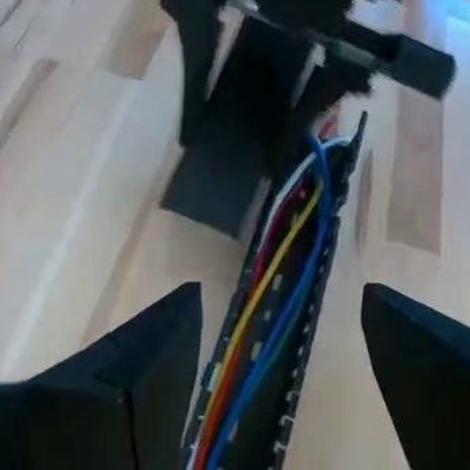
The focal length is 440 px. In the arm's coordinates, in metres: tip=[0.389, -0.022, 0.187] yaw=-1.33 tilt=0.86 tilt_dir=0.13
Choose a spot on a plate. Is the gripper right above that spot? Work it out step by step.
Plate: pixel (239, 132)
Going straight down, the gripper lands at: (227, 398)
Gap right in the picture ~ 0.000 m
Gap up in the picture ~ 0.138 m
Picture right, in the arm's axes = (cos(yaw), sin(yaw)) = (cos(-1.33), sin(-1.33)) = (0.238, -0.971)
Picture up, in the arm's axes = (-sin(yaw), cos(yaw)) = (0.971, 0.238)
Move = gap right * picture right + gap up * picture up = 0.000 * (0.238, -0.971) + 0.138 * (0.971, 0.238) = (0.134, 0.033) m
Goal = tip + move = (0.389, -0.022) + (0.134, 0.033) = (0.523, 0.011) m
Length of the move = sqrt(0.134**2 + 0.033**2) = 0.138 m
Lined up (within 0.02 m)? 0.138 >= 0.02, so no
